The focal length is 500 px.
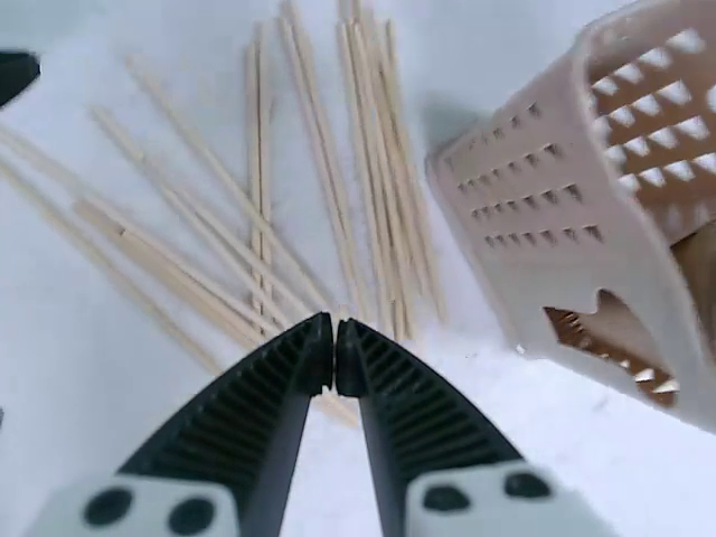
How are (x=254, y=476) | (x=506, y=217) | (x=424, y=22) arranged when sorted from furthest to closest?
1. (x=424, y=22)
2. (x=506, y=217)
3. (x=254, y=476)

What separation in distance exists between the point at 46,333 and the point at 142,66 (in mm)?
149

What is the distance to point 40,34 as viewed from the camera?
26.1cm

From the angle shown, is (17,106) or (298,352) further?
(17,106)

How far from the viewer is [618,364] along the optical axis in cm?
20.8

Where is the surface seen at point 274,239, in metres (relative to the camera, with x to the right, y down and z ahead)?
(-0.051, -0.016, 0.276)

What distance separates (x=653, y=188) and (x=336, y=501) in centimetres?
23.5

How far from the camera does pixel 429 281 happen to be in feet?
0.950

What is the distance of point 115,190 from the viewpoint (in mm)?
264

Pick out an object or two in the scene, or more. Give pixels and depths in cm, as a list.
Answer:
- scattered wooden chopsticks [337,190]: 28.0 cm
- basket [559,190]: 18.2 cm

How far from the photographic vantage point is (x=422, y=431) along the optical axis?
9.4 cm

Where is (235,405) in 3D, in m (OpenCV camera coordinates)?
(-0.026, 0.027, 0.099)

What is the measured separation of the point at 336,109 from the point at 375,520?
235 millimetres

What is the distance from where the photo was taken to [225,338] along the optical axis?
274 millimetres

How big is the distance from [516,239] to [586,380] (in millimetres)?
123

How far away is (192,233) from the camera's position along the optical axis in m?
0.267

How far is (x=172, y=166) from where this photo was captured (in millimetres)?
270
